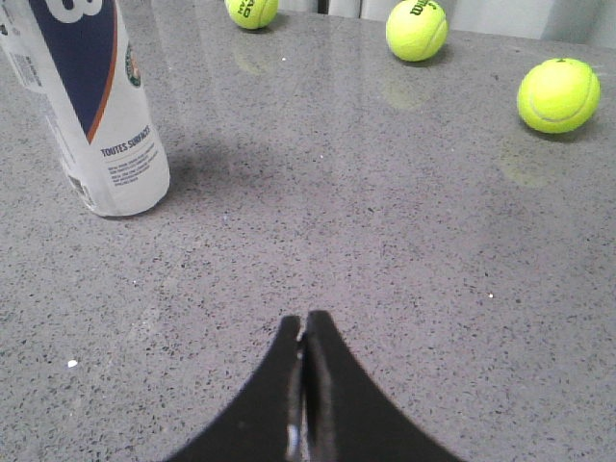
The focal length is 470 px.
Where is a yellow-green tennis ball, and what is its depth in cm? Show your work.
Pixel: (559, 93)
Edges: (558, 59), (558, 133)
Size in pixels = 133 - 59 = 74 px
Physical size ≈ 6.4 cm
Distance from the camera = focal length × physical size / size in pixels = 470 × 6.4 / 74 = 40.6 cm
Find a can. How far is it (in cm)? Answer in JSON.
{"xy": [71, 55], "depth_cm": 27.7}
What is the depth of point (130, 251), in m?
0.35
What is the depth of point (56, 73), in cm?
28.2
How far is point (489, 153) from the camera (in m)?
0.43
